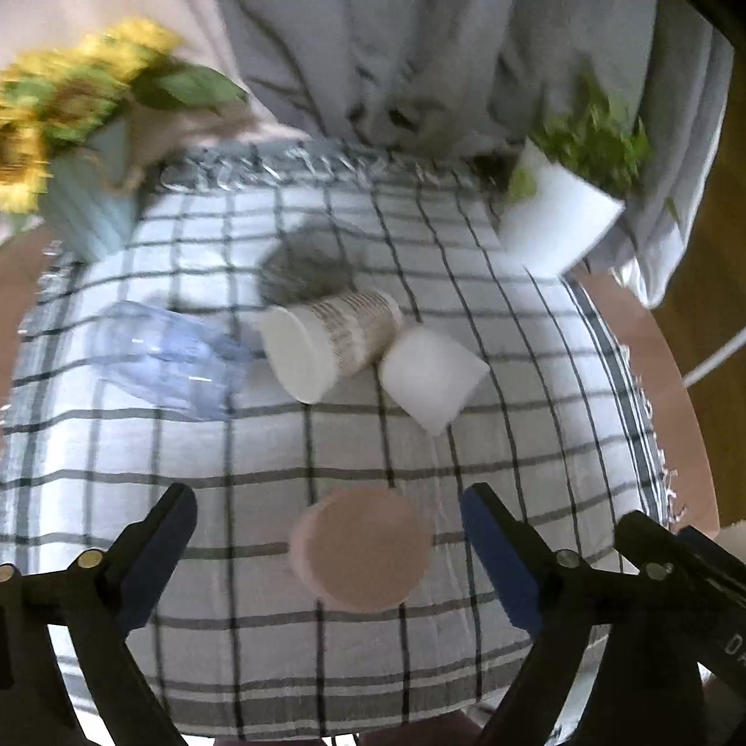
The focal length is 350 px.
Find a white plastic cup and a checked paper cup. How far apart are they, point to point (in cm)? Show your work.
White plastic cup: at (434, 376), depth ≈ 23.2 cm
Checked paper cup: at (333, 345), depth ≈ 22.9 cm
Offset across the image ≈ 7.1 cm
Depth offset = 23.2 - 22.9 = 0.3 cm
Distance = √(offset across the image² + depth offset²) = √(7.1² + 0.3²) = 7.1 cm
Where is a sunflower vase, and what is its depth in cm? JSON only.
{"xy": [86, 190], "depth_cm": 24.4}
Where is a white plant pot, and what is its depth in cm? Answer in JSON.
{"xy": [557, 218], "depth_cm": 29.9}
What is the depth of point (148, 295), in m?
0.315
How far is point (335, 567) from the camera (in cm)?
13.4
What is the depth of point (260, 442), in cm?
26.1
